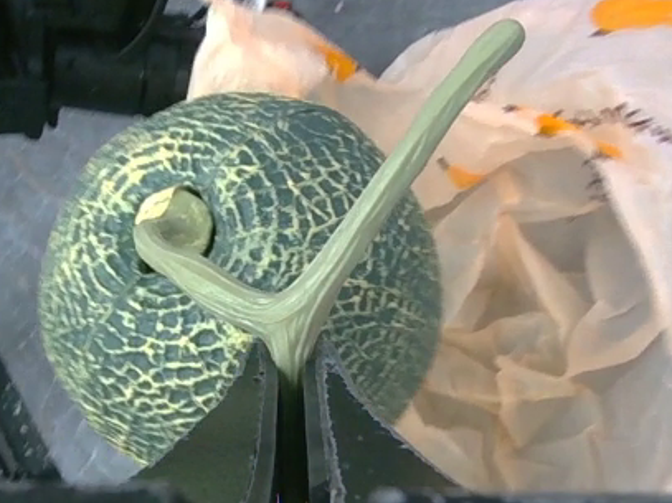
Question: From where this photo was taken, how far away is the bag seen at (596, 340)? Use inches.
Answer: 13

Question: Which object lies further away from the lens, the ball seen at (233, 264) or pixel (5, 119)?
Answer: pixel (5, 119)

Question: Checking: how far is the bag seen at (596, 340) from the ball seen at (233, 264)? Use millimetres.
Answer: 230

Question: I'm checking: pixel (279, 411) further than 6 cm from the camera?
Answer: yep

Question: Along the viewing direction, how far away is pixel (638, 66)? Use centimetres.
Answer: 30

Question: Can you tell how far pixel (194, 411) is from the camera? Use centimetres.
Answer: 15

